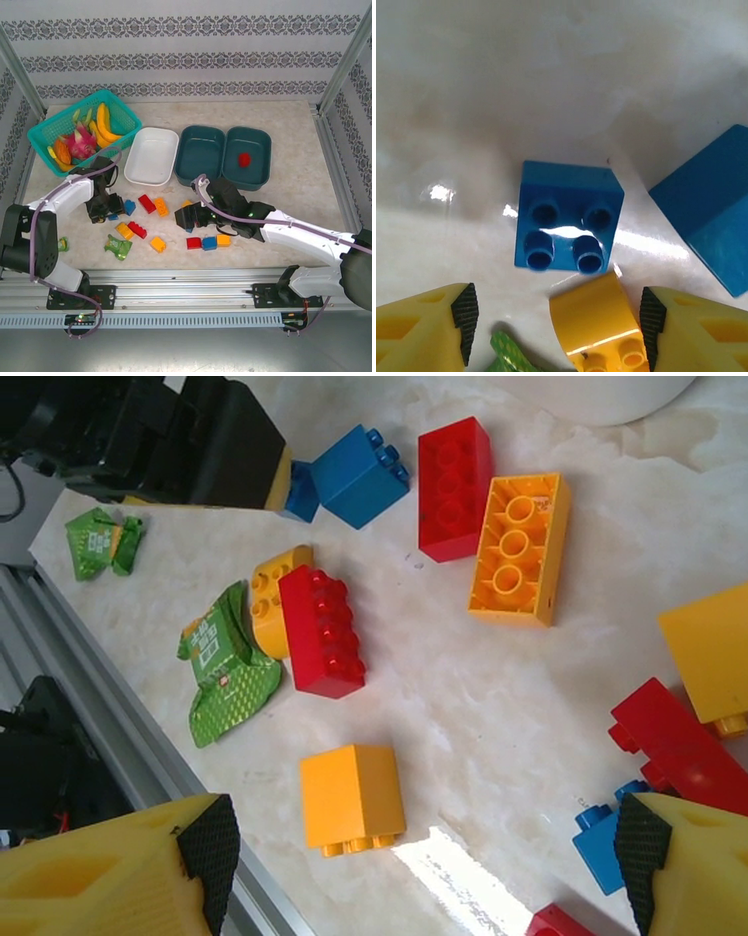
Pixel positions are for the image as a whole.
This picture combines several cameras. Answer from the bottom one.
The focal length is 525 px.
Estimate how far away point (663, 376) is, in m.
0.20
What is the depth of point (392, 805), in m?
0.23
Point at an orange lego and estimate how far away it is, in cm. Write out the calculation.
Location: (352, 797)
Opposite edges: (342, 746), (359, 850)
Apparent span = √((359 - 342)² + (850 - 746)²) = 105 px
Actual span ≈ 4.3 cm
Depth = focal length · actual span / apparent span = 525 · 4.3 / 105 = 21.5 cm
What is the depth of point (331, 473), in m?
0.28
